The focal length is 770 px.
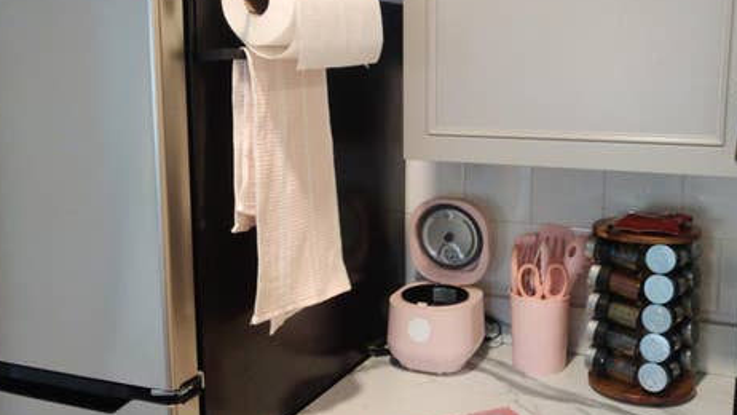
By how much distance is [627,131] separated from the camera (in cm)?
112

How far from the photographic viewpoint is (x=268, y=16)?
100 centimetres

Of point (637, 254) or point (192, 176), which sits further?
point (637, 254)

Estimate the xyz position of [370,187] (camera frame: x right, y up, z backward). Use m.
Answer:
(0.00, 0.04, -1.46)

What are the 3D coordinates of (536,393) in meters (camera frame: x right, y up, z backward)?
(0.30, -0.33, -1.37)

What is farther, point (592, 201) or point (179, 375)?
point (592, 201)

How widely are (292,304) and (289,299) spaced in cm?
1

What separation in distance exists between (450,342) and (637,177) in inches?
18.6

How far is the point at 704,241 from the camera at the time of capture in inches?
55.8

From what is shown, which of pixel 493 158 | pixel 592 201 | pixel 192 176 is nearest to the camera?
pixel 192 176

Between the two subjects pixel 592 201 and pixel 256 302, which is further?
pixel 592 201

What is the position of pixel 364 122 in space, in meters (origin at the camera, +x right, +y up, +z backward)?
(-0.01, 0.16, -1.41)

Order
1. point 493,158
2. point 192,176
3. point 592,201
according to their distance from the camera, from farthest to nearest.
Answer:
point 592,201, point 493,158, point 192,176

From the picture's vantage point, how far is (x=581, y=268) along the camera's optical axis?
4.92 ft

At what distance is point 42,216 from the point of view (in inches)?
42.0

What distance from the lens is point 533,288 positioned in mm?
1456

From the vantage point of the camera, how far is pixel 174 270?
40.1 inches

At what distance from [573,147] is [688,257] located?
318 millimetres

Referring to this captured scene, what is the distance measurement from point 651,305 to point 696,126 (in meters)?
0.34

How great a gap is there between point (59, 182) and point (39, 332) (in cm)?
23

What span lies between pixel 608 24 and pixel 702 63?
14 centimetres

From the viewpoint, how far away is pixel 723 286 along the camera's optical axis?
1.41 m

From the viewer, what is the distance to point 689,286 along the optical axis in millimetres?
1304
